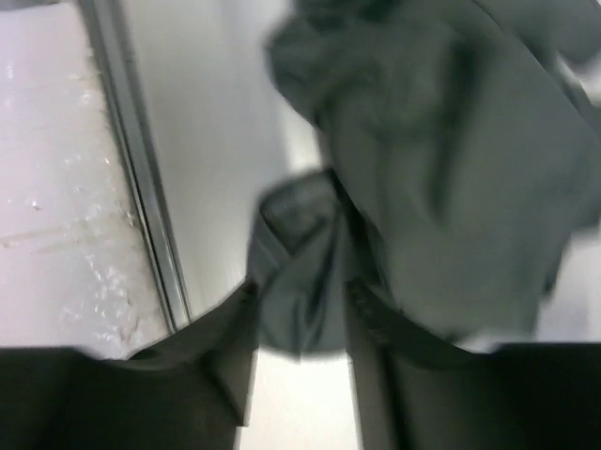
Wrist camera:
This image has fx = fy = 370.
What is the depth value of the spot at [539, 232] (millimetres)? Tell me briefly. From the lens, the spot at [539, 232] is about 197 mm away.
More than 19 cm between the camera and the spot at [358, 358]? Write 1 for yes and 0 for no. 0
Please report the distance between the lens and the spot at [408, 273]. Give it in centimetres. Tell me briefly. Along the camera's viewing axis, the spot at [408, 273] is 19.6 cm out.
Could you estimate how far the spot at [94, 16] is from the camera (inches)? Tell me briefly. From where the picture was taken, the spot at [94, 16] is about 8.4 in away.
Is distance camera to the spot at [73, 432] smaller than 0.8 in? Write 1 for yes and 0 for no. 0
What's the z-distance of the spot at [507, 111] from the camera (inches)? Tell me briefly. From the viewpoint of this photo, the spot at [507, 111] is 7.1 in away.
